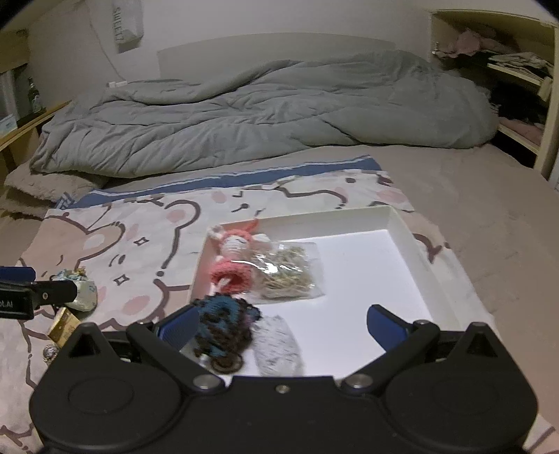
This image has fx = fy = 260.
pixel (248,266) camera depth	35 centimetres
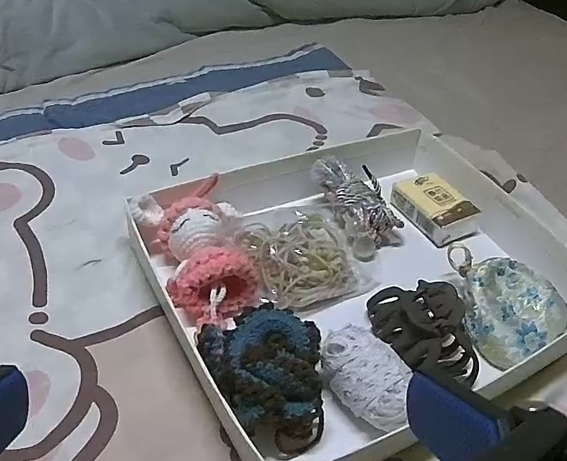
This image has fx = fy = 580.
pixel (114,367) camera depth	38 centimetres
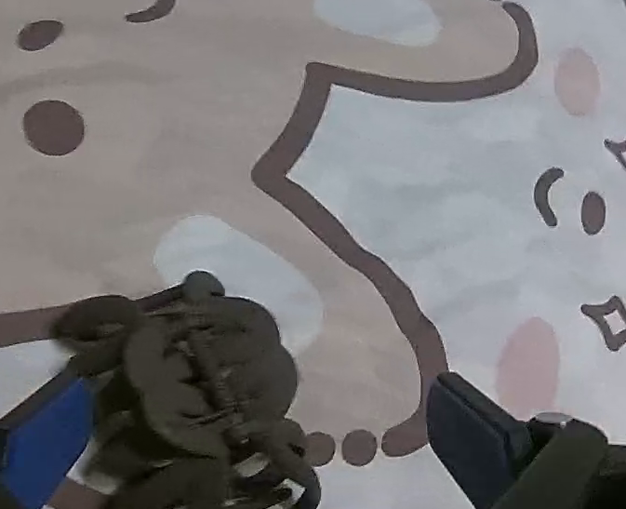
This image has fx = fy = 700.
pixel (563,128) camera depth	33 centimetres
